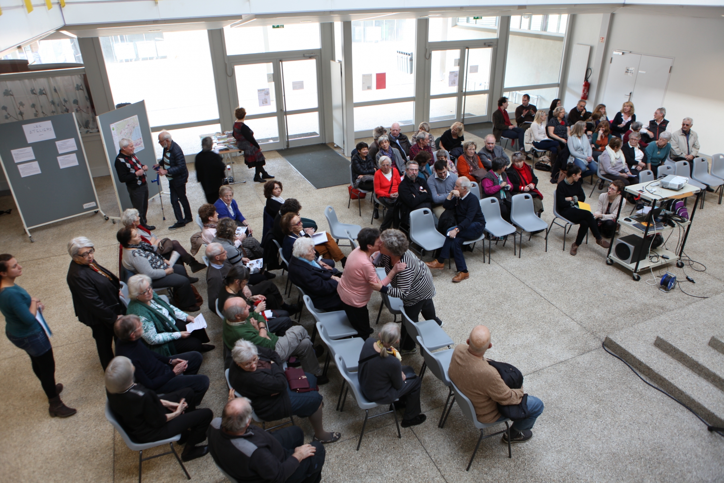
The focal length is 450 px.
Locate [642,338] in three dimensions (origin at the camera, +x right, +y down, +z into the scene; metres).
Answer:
(3.04, 1.05, 4.91)

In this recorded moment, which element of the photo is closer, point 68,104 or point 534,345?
point 534,345

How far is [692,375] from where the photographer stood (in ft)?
14.7

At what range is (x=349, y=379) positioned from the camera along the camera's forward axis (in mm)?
3760

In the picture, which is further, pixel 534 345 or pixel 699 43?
pixel 699 43

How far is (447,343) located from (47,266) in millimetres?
5968

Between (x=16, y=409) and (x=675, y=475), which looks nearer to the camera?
(x=675, y=475)

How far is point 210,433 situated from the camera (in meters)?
2.96

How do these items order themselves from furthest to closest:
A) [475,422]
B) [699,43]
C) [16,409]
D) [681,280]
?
1. [699,43]
2. [681,280]
3. [16,409]
4. [475,422]

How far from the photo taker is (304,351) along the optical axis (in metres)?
4.26

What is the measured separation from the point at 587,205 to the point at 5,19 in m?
7.11

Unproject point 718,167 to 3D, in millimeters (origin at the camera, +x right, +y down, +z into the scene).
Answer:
(6672, -1379, 8484)

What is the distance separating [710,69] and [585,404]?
960 centimetres

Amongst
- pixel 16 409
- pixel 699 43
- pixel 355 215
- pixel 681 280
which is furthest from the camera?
pixel 699 43

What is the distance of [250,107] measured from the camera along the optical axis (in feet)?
35.2

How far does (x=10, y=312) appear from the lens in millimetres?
3748

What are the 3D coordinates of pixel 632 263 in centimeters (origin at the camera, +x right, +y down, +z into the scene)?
(375, 30, 628)

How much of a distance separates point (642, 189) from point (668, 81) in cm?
698

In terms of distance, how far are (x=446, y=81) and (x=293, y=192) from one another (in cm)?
599

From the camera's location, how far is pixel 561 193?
6938mm

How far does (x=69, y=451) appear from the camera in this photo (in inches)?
154

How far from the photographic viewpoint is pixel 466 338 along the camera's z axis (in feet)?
16.7

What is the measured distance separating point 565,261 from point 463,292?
1.85 meters
